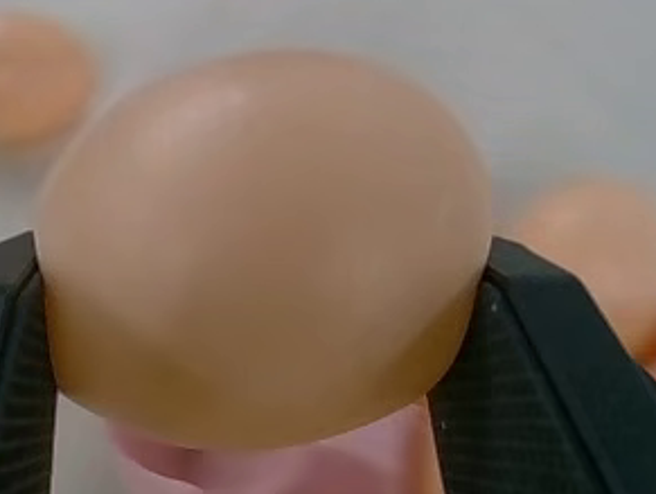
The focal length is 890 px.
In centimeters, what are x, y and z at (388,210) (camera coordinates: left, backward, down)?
(-0.5, -8.4, -0.3)

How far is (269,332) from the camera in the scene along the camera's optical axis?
80mm

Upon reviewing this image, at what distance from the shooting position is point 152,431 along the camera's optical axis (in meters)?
0.08

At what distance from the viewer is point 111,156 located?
89 mm

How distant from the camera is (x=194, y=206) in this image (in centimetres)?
8.2

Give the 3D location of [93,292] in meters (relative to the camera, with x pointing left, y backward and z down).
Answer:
(0.022, -0.082, 0.004)

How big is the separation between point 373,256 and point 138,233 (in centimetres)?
2.2

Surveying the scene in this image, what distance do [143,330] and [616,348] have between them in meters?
0.04

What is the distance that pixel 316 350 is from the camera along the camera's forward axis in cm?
8.1

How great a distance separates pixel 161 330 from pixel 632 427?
0.04 meters

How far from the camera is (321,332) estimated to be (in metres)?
0.08

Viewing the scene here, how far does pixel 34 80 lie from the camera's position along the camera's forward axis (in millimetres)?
269

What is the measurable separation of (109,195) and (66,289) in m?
0.01

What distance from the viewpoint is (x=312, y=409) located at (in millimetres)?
82

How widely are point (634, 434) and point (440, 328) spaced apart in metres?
0.02

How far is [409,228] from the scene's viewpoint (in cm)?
8.5

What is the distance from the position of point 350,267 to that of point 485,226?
1.8 centimetres

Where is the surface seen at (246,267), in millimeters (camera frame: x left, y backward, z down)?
(7, -80, 2)
